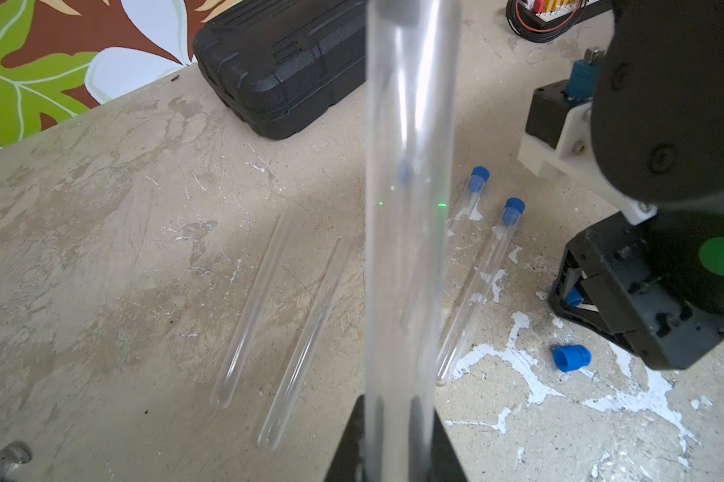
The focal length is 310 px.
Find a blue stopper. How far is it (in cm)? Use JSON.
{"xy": [571, 357], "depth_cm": 20.9}
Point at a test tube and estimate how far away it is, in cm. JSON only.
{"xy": [299, 365], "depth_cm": 22.7}
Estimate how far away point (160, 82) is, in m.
0.39
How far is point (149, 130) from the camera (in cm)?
35.0
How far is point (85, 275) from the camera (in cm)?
26.8
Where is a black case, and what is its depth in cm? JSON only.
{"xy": [281, 49], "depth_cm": 29.4}
